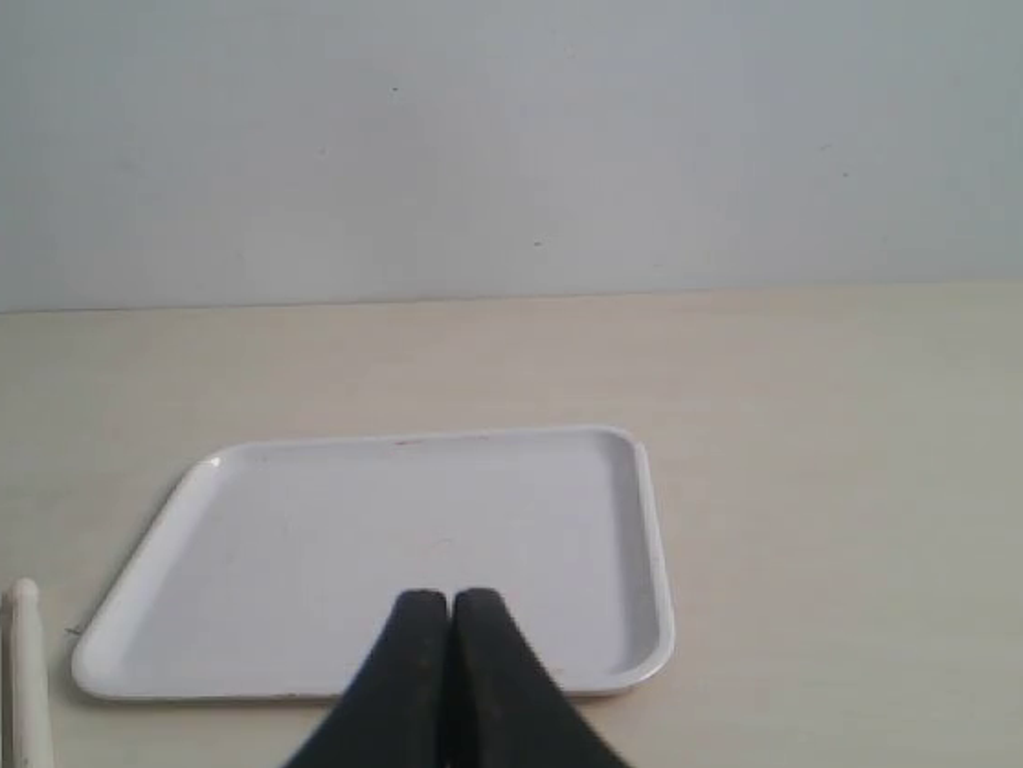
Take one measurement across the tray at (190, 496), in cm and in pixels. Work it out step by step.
Real span ≈ 26.3 cm
Edges: (124, 567), (662, 560)
Span in pixels = √((662 - 124)² + (567 - 560)²) = 538 px
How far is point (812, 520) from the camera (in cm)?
43.3
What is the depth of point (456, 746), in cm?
9.9
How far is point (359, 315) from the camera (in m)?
0.722
